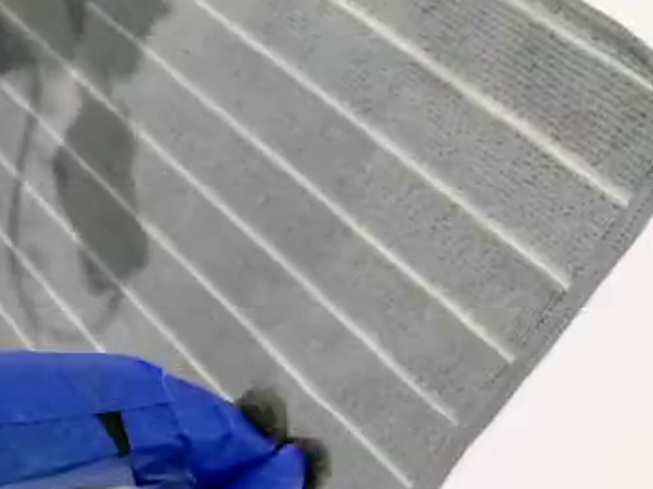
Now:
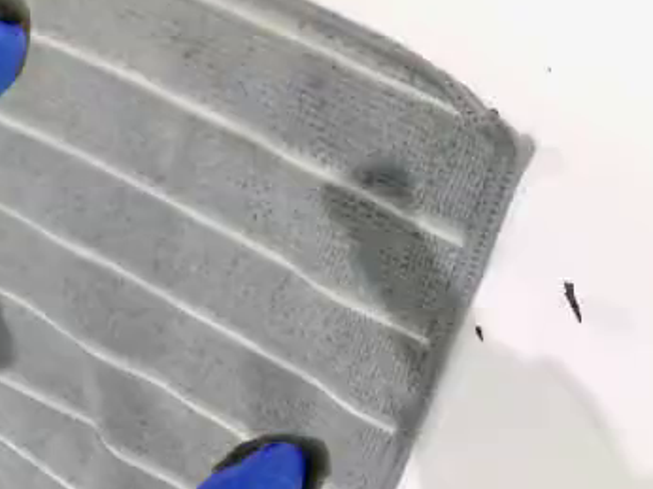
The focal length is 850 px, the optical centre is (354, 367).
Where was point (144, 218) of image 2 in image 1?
[343, 139]
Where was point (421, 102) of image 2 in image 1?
[623, 75]
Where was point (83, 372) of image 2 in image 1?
[246, 263]
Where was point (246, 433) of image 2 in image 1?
[375, 344]
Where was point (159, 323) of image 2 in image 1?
[328, 231]
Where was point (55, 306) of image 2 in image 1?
[240, 202]
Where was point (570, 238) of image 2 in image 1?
out of view
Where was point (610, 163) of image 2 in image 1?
out of view
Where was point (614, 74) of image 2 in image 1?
out of view
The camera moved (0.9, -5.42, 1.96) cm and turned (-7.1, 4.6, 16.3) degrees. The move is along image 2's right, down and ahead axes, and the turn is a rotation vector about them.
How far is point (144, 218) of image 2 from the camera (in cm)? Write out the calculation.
Match in image 1: (343, 139)
Lens distortion: small
With the camera's turn undone = (343, 139) rotated by (7.1, -4.6, -16.3) degrees = (191, 44)
Shift in y = 44 - 218 = -174 px
Pixels from centre = 44 - 367 = -323 px
Depth = (focal length · move down - pixels from centre · move ahead) / shift = (850 · (-5.42) - (-323) · 1.96) / (-174) = (-4607 - (-633.08)) / (-174) = -3973.92 / (-174) = 22.8 cm
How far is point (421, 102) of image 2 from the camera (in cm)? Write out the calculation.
Match in image 1: (623, 75)
Lens distortion: small
With the camera's turn undone = (623, 75) rotated by (7.1, -4.6, -16.3) degrees = (453, -99)
Shift in y = -99 - 102 = -201 px
Pixels from centre = -99 - 367 = -466 px
Depth = (focal length · move down - pixels from centre · move ahead) / shift = (850 · (-5.42) - (-466) · 1.96) / (-201) = (-4607 - (-913.36)) / (-201) = -3693.64 / (-201) = 18.4 cm
